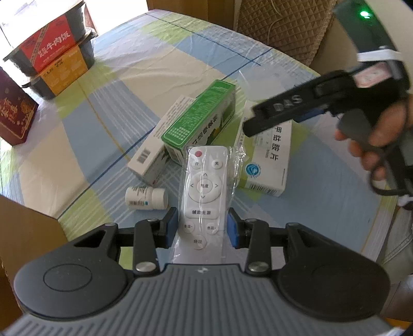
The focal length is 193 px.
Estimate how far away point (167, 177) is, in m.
0.240
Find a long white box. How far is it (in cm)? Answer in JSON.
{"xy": [153, 153], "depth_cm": 21.4}
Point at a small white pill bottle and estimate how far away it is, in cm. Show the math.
Location: (146, 198)
Edges: (146, 186), (146, 210)
Span in pixels = 210 - 186 = 24 px
Physical span: about 2.7 cm
Depth = focal length * physical span / span in pixels = 193 * 2.7 / 24 = 21.7 cm
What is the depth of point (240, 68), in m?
0.325
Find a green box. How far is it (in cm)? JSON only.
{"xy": [201, 119], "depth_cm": 20.9}
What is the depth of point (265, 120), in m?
0.149
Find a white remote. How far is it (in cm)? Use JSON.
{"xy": [205, 186], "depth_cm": 15.3}
